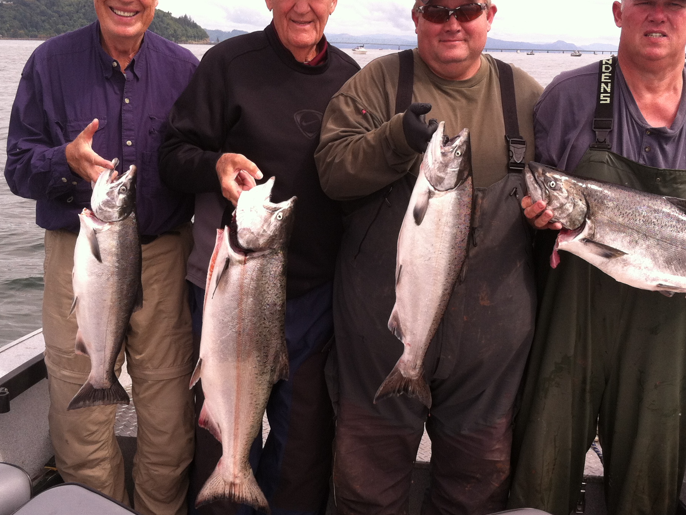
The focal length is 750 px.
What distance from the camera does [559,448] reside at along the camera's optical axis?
354 centimetres

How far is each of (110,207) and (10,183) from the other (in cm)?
71

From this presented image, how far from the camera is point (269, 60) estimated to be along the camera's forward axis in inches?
144

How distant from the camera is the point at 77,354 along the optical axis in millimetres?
3855

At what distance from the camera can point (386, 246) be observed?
342 cm

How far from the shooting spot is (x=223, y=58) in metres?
3.63

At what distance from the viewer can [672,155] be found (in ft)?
11.2

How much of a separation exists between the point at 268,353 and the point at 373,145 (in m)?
1.07

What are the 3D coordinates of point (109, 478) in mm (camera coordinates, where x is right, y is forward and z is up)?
(-1276, 4060, -1208)

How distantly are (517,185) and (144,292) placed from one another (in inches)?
75.8

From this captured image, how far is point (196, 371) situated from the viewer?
11.4 feet

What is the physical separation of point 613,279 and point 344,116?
1.44m

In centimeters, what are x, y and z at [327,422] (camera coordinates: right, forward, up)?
(-8, 390, -86)

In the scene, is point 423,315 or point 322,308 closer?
point 423,315

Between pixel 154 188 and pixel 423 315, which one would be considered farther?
pixel 154 188

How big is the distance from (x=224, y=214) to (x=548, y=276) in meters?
1.58

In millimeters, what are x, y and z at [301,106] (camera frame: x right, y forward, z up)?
(-195, 3613, 713)

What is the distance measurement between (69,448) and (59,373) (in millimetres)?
414

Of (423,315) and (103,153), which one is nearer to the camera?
(423,315)

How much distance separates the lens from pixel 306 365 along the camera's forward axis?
3752mm

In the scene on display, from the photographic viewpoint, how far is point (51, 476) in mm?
4274
